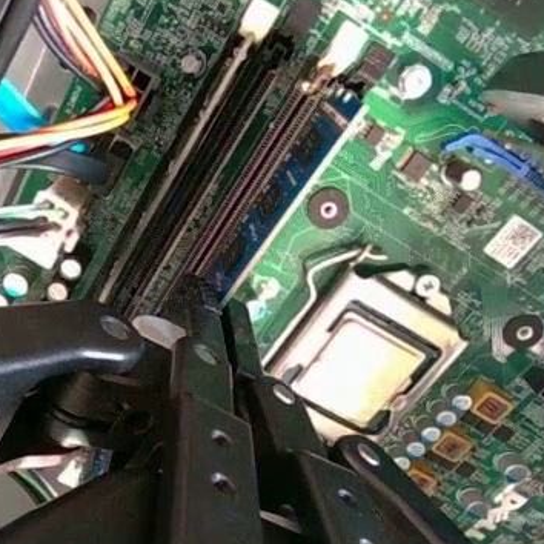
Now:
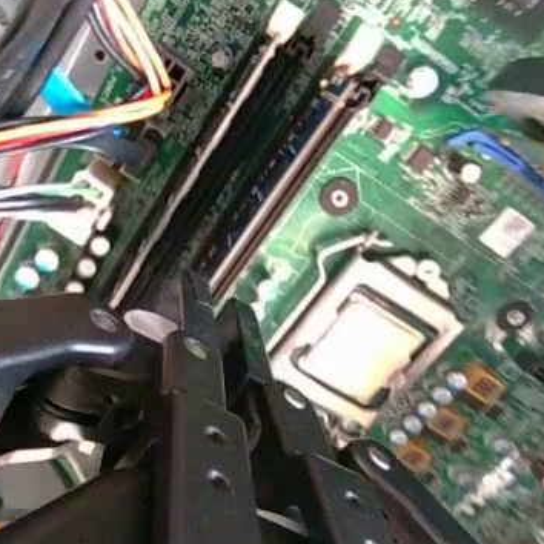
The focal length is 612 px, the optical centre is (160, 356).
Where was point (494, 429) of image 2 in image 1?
[503, 450]
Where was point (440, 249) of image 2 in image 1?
[439, 262]
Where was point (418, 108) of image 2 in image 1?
[411, 110]
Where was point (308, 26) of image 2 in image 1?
[285, 25]
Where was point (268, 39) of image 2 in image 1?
[241, 40]
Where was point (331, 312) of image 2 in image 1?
[323, 332]
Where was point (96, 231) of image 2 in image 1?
[63, 253]
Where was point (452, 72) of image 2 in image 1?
[448, 70]
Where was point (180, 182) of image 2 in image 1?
[151, 198]
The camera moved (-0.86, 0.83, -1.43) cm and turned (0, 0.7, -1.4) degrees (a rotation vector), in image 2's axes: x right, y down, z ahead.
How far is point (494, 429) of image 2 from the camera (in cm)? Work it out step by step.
Match in image 1: (503, 450)
Lens distortion: small
Corrected for the turn = (503, 450) rotated by (0, -0.7, 1.4) degrees = (491, 458)
Disparity in y = 458 - 429 = 29 px
Pixels from centre = 458 - 356 = 102 px
Depth = (focal length * move down - pixels from centre * move ahead) / disparity = (612 * 0.83 - 102 * (-1.43)) / 29 = (507.96 - (-145.86)) / 29 = 653.82 / 29 = 22.5 cm
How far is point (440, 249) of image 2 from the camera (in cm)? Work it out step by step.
Match in image 1: (439, 262)
Lens distortion: small
Corrected for the turn = (439, 262) rotated by (0, -0.7, 1.4) degrees = (432, 269)
Disparity in y = 269 - 249 = 20 px
Pixels from centre = 269 - 356 = -87 px
Depth = (focal length * move down - pixels from centre * move ahead) / disparity = (612 * 0.83 - (-87) * (-1.43)) / 20 = (507.96 - 124.41) / 20 = 383.55 / 20 = 19.2 cm
